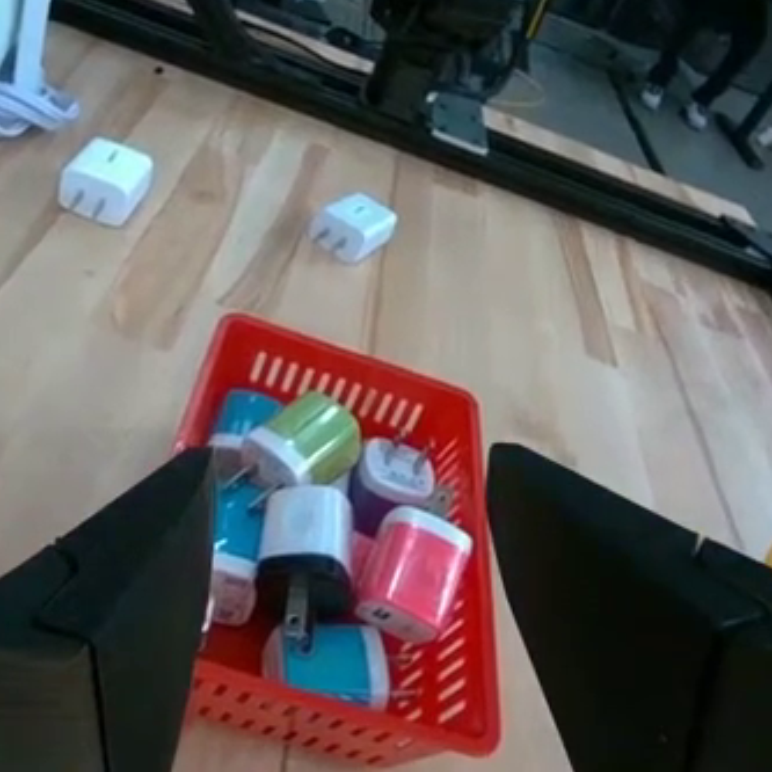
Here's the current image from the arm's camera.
The red tray — depth? Use a full sentence.
Measured from the camera, the red tray is 0.222 meters away.

Does the white plug located at x=107, y=175 fit in 0.02 meters of space side to side?
nope

Measure the white plug located at x=107, y=175 to the red tray located at x=272, y=715, straight line. Use a full sentence.
The direct distance between the white plug located at x=107, y=175 and the red tray located at x=272, y=715 works out to 0.301 meters.

